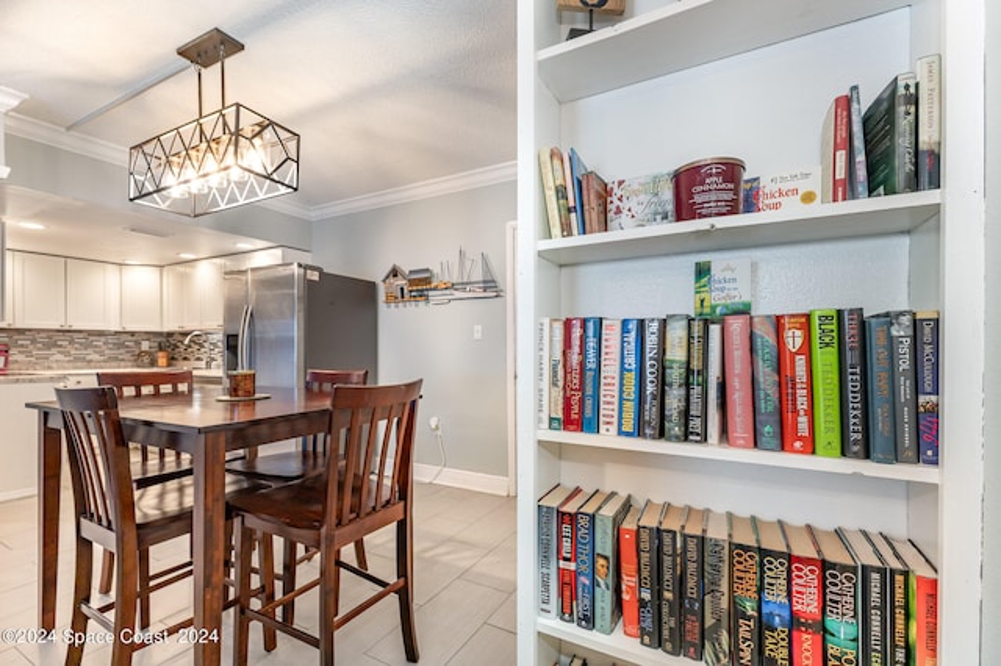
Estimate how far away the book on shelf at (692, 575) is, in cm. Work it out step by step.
Endpoints: (694, 508), (691, 659)
Actual size ≈ 28.4 cm
Size in pixels = √((694 − 691)² + (659 − 508)²) = 151 px
Focal length ≈ 450 px
Distance = focal length × actual size / size in pixels = 450 × 28.4 / 151 = 84.6 cm
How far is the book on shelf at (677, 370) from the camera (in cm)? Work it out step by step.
Endpoints: (677, 314), (673, 441)
Actual size ≈ 24.1 cm
Size in pixels = √((677 − 673)² + (441 − 314)²) = 127 px
Distance = focal length × actual size / size in pixels = 450 × 24.1 / 127 = 85.4 cm
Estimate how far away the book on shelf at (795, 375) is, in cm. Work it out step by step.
Endpoints: (792, 313), (798, 453)
Actual size ≈ 23.7 cm
Size in pixels = √((798 − 792)² + (453 − 313)²) = 140 px
Distance = focal length × actual size / size in pixels = 450 × 23.7 / 140 = 76.2 cm
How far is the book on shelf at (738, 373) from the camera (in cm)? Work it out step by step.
Endpoints: (736, 314), (740, 448)
Actual size ≈ 24.0 cm
Size in pixels = √((740 − 736)² + (448 − 314)²) = 134 px
Distance = focal length × actual size / size in pixels = 450 × 24.0 / 134 = 80.6 cm
